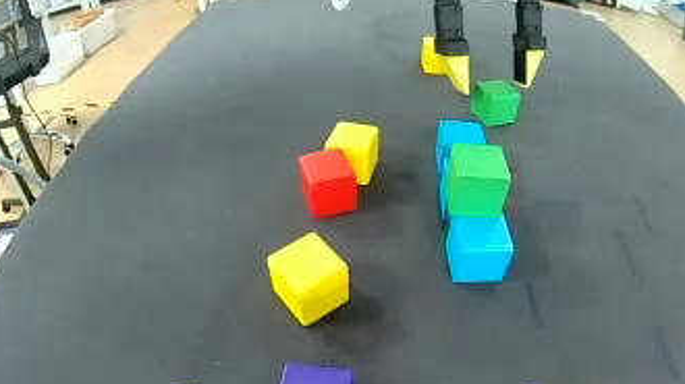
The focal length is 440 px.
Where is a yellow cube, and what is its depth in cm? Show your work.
Location: (308, 275)
Opposite edges: (291, 246), (330, 310)
Apparent size = √((330 - 291)² + (310 - 246)²) = 75 px
Actual size ≈ 3.9 cm
Distance from the camera = focal length × actual size / apparent size = 440 × 3.9 / 75 = 22.9 cm
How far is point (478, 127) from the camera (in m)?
0.309
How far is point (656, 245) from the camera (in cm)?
27.3
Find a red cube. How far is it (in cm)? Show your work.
Location: (326, 171)
Opposite edges: (321, 152), (336, 212)
Apparent size = √((336 - 321)² + (212 - 152)²) = 62 px
Actual size ≈ 4.0 cm
Distance from the camera = focal length × actual size / apparent size = 440 × 4.0 / 62 = 28.4 cm
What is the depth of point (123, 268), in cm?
25.1
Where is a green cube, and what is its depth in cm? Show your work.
Location: (478, 167)
Opposite edges: (478, 146), (478, 216)
Apparent size = 216 - 146 = 70 px
Actual size ≈ 3.9 cm
Distance from the camera = focal length × actual size / apparent size = 440 × 3.9 / 70 = 24.5 cm
